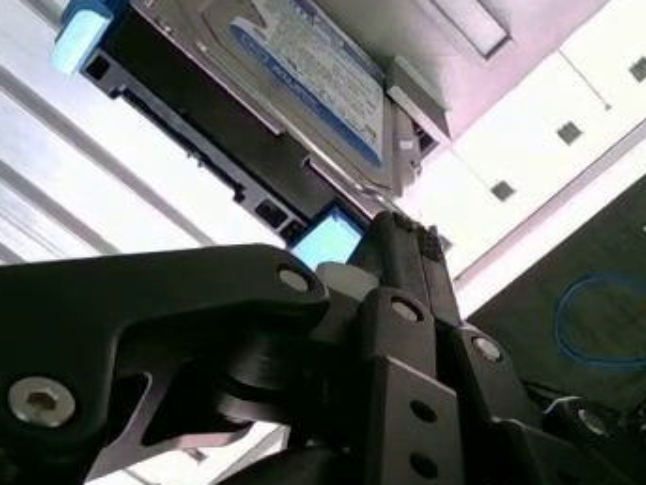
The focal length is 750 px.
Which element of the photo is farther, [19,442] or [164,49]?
[164,49]

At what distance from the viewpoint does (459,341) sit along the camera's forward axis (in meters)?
0.12

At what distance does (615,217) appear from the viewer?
125.0 centimetres

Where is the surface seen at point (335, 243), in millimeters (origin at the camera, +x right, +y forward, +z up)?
(3, 193, -1)

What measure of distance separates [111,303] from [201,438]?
3.5 cm

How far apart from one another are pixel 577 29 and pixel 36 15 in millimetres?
230

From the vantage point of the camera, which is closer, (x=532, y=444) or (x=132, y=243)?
(x=532, y=444)

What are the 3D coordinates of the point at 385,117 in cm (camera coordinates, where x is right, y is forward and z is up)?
(2.3, 26.9, 4.4)

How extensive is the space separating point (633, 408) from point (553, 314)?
287 millimetres

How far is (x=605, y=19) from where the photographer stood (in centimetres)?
31.7

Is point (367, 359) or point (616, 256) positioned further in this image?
point (616, 256)

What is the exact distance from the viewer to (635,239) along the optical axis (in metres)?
1.27

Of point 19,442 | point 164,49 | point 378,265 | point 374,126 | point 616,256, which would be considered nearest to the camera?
point 19,442

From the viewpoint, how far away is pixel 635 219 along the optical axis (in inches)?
49.19

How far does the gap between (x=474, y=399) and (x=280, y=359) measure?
2.9 centimetres

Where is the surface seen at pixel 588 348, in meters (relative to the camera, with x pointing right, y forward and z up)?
(0.505, 1.382, -0.201)

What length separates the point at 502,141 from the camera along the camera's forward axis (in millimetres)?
344

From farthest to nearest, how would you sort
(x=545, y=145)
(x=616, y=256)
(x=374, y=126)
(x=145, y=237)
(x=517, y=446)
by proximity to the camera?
(x=616, y=256), (x=145, y=237), (x=545, y=145), (x=374, y=126), (x=517, y=446)

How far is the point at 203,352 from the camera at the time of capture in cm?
10.5

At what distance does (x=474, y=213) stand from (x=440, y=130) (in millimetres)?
75

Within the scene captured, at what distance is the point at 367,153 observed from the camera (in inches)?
8.81

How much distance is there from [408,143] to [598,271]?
113.5cm

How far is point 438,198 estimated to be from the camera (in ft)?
1.18
